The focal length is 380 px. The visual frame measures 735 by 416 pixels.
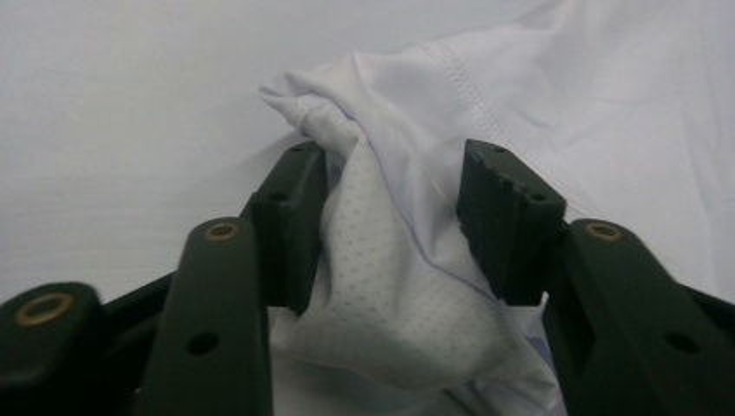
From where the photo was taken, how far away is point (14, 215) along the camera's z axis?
0.321 ft

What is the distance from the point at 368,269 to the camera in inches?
3.02

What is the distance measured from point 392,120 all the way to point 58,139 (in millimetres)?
95

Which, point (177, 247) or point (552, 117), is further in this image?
point (552, 117)

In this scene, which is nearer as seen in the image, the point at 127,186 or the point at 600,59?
the point at 127,186

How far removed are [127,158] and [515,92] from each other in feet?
0.367

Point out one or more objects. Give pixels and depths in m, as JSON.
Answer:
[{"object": "white garment", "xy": [390, 260], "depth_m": 0.079}]

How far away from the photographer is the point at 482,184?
8.1cm

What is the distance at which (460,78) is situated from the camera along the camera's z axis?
0.322 feet

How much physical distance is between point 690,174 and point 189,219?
15.8 centimetres

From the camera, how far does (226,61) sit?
0.121m

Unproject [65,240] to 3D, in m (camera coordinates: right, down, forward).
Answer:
(-0.079, 0.008, 0.097)

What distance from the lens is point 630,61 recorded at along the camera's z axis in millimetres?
136

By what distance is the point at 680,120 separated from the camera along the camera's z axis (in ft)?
0.429

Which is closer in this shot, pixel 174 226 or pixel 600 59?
pixel 174 226

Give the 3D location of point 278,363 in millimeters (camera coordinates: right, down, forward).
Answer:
(-21, 37, 90)

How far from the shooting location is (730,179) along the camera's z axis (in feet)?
0.409
